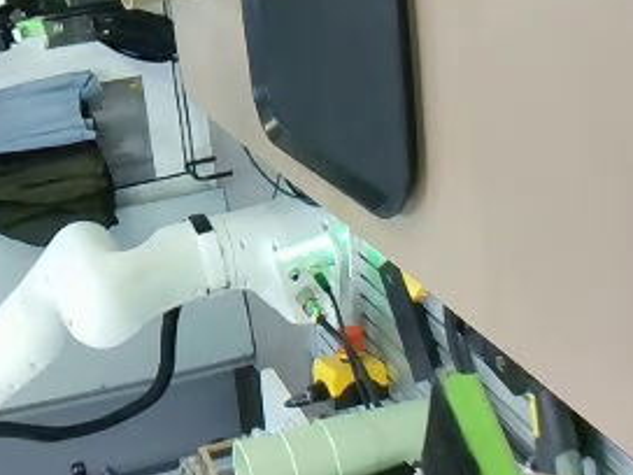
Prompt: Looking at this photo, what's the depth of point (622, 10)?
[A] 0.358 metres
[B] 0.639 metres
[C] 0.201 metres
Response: [A] 0.358 metres

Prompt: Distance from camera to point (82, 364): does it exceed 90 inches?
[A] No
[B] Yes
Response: [B] Yes

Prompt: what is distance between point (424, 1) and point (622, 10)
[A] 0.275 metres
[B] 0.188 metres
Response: [B] 0.188 metres

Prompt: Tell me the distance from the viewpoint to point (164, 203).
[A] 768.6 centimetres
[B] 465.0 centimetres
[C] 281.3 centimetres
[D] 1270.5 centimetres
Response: [B] 465.0 centimetres

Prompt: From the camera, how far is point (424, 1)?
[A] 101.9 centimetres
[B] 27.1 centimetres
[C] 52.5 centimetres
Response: [C] 52.5 centimetres

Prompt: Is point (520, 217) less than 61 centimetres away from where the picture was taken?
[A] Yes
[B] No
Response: [A] Yes

